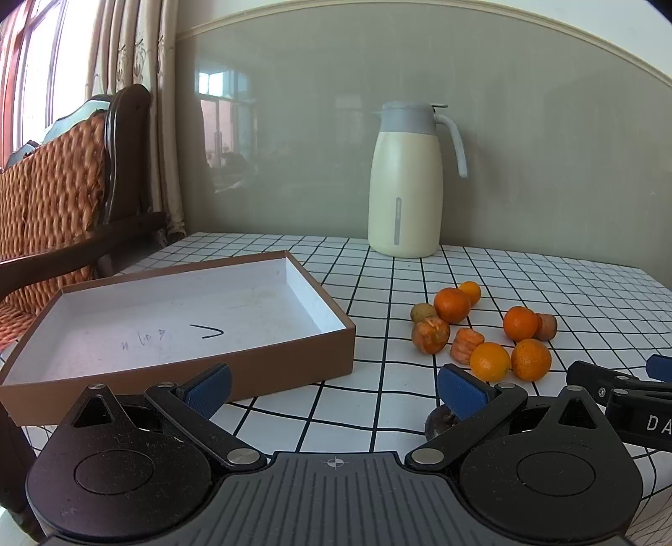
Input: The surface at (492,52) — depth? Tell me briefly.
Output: I'd say 45.5 centimeters.
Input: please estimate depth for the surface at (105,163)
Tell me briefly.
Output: It's about 52.6 centimeters away.
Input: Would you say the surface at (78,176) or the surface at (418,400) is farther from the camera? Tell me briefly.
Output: The surface at (78,176), I'd say.
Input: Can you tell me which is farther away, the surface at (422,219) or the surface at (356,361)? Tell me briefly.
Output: The surface at (422,219) is the more distant one.
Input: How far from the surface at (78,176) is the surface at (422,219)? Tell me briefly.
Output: Approximately 78.4 centimeters.
